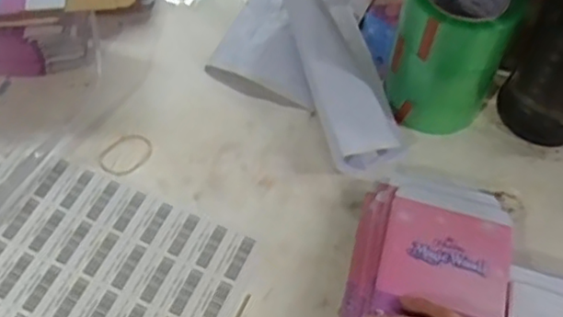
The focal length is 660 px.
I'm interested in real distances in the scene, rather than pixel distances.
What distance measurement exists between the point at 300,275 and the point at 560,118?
32.7 centimetres

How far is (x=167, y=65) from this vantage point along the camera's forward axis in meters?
0.754

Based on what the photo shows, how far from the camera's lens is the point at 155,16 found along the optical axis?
0.806 metres

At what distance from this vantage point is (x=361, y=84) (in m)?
0.681

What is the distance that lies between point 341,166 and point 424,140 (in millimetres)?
105

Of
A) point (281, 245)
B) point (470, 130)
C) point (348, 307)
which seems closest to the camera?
point (348, 307)

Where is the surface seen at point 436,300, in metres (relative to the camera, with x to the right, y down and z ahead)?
(0.129, 0.118, 0.546)

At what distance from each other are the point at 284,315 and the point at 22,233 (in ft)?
0.856

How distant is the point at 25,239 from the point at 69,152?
10.2 centimetres

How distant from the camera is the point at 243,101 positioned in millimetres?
724

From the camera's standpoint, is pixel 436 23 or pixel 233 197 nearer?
pixel 436 23

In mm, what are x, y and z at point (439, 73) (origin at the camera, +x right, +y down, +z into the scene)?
(157, -85, 647)

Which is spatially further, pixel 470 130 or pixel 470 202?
pixel 470 130

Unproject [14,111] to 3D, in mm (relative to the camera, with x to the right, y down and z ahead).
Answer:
(-287, -51, 709)

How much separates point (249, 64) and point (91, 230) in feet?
0.812

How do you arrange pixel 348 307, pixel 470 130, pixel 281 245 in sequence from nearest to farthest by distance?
pixel 348 307 < pixel 281 245 < pixel 470 130

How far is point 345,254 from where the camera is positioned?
62.5cm

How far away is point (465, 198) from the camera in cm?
61.7

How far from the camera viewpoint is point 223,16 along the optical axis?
2.610 ft

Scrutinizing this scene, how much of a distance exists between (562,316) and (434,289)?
4.26 inches

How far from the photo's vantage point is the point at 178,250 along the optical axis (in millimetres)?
626

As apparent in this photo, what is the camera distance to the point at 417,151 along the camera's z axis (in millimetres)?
692

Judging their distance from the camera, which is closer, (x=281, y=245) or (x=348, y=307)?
(x=348, y=307)
